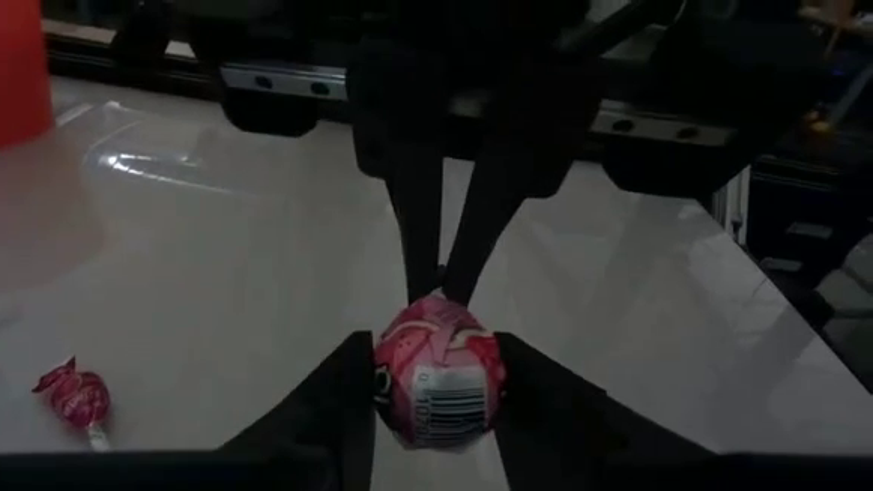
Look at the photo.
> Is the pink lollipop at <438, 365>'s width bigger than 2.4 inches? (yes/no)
no
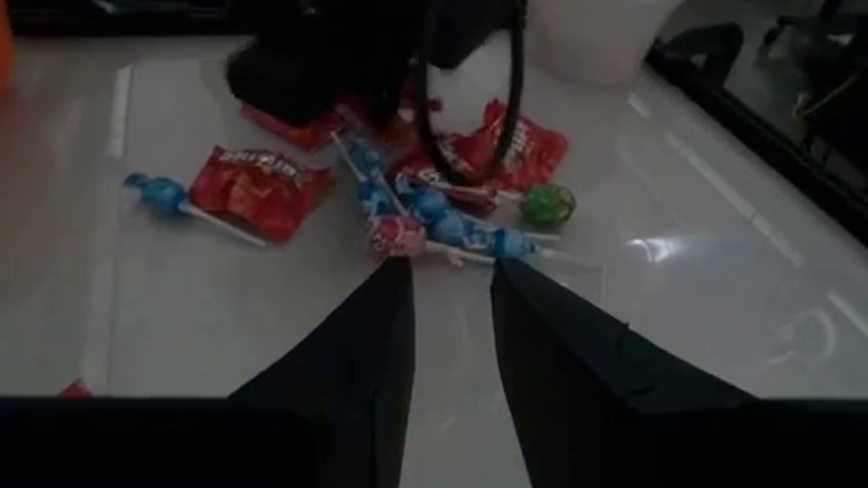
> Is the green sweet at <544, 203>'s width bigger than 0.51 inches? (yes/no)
yes
